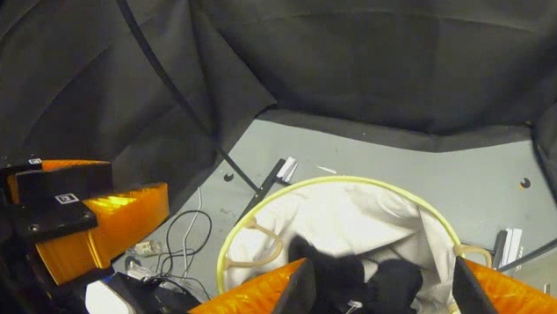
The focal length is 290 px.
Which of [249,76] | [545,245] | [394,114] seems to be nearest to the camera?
[545,245]

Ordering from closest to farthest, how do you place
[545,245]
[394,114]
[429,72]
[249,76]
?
[545,245], [429,72], [394,114], [249,76]

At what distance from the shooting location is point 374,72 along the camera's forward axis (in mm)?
860

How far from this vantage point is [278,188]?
3.267ft

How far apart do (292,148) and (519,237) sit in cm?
89.5

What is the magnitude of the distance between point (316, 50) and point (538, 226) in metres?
1.025

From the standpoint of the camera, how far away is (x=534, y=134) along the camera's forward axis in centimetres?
77.6

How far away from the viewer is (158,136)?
1.003m

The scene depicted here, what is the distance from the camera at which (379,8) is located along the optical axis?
68.3cm

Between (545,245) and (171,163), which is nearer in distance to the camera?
(545,245)

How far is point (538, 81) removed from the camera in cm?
62.2

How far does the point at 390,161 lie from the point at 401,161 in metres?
0.039

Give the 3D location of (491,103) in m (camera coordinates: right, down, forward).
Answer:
(0.728, -0.218, 0.763)

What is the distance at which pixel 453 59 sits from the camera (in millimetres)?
693

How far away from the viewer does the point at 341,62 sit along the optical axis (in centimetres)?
88.2

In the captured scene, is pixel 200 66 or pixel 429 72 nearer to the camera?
pixel 429 72

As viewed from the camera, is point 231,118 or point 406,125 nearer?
point 406,125

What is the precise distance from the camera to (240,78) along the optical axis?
3.752 feet

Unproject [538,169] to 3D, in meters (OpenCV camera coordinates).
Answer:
(0.941, 0.066, 0.717)

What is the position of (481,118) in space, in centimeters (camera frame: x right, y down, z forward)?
(73.1, -16.4, 83.1)

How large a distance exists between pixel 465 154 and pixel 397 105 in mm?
335

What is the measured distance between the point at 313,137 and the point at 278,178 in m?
0.248

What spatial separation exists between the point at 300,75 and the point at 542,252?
37.12 inches
